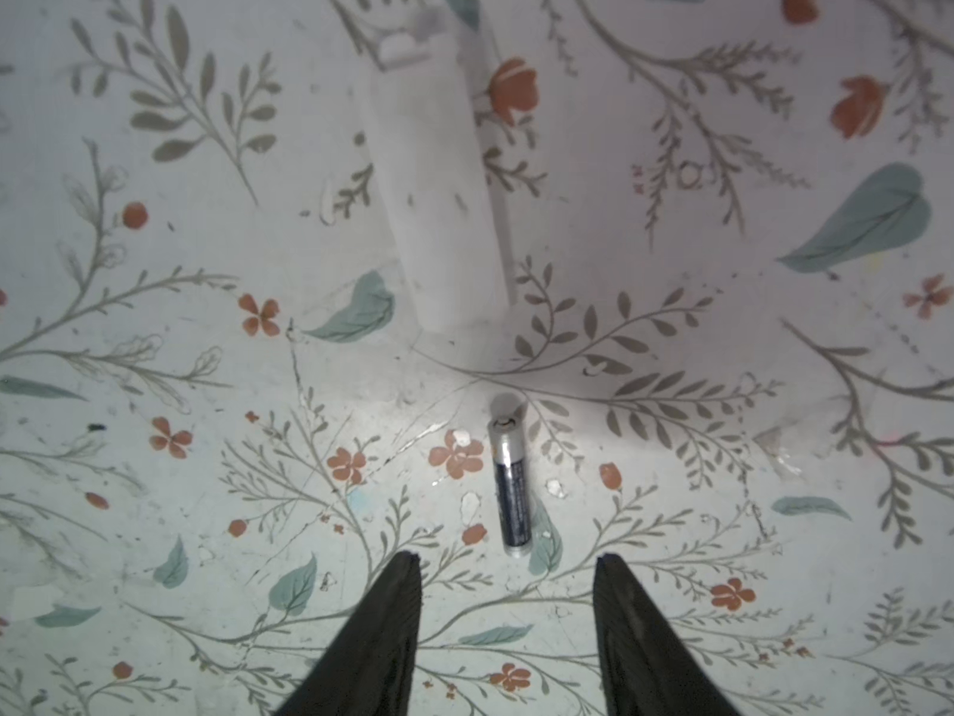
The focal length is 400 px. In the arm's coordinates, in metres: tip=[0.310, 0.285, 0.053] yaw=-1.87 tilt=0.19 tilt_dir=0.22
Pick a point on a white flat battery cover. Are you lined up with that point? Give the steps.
White flat battery cover: at (434, 185)
Spot straight below the gripper: (512, 486)
Offset right in the picture ≈ -0.017 m
Offset up in the picture ≈ 0.082 m
Picture right, in the arm's axes = (cos(yaw), sin(yaw)) = (cos(-1.87), sin(-1.87)) = (-0.295, -0.956)
Picture up, in the arm's axes = (-sin(yaw), cos(yaw)) = (0.956, -0.295)
Move = offset right × picture right + offset up × picture up = -0.017 × (-0.295, -0.956) + 0.082 × (0.956, -0.295) = (0.083, -0.008) m
Target = tip + move = (0.310, 0.285) + (0.083, -0.008) = (0.393, 0.277) m
Distance to move = √(0.083² + (-0.008)²) = 0.083 m
Lined up (within 0.02 m)? 0.083 ≥ 0.02, so no
